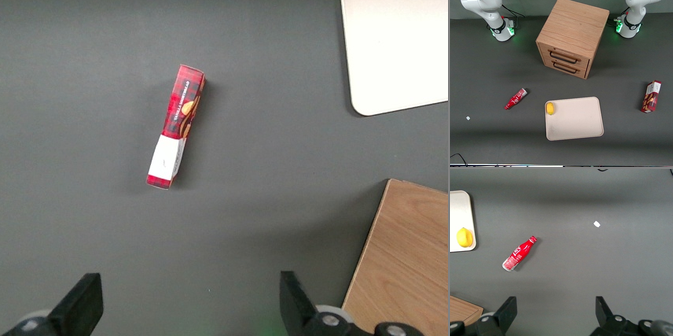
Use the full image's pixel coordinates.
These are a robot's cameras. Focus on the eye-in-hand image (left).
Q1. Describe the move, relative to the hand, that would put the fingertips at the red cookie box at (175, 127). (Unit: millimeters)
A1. 45 mm to the left, 76 mm up and 366 mm forward

